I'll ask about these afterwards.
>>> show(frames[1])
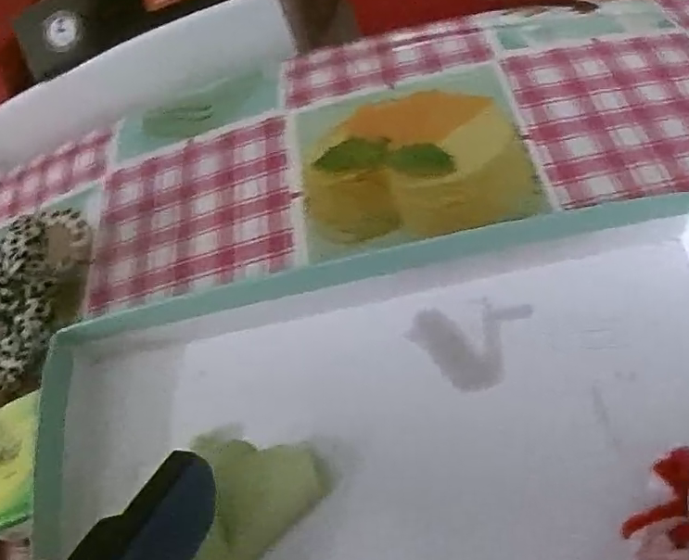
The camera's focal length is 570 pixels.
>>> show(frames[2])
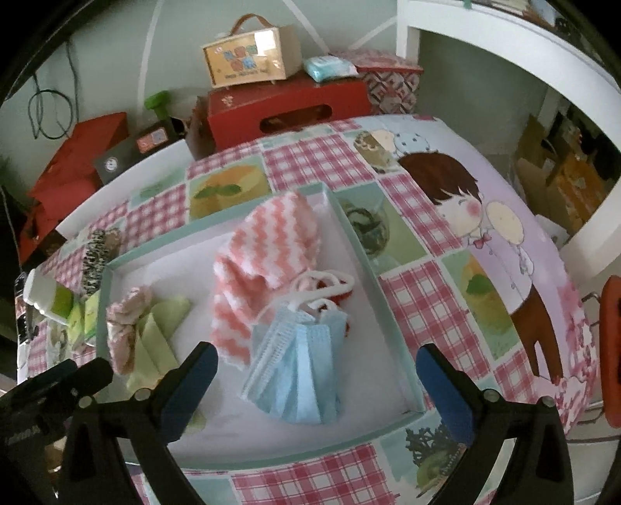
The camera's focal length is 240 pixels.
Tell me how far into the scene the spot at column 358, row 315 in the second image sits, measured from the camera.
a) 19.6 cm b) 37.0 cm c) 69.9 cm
a
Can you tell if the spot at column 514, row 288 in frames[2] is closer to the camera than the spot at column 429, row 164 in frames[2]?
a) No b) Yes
b
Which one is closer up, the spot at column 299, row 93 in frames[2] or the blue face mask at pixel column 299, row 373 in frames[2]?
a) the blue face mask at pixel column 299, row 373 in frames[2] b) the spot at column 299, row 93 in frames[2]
a
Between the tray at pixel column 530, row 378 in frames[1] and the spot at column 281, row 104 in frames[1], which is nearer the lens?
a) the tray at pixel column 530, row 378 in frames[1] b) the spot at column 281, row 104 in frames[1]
a
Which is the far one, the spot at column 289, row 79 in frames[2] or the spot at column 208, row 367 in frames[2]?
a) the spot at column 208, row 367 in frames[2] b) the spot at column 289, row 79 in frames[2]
b
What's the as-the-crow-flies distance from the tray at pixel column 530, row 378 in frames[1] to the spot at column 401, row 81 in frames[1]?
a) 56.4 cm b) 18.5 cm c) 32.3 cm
b
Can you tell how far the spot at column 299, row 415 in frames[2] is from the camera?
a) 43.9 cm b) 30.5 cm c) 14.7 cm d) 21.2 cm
c
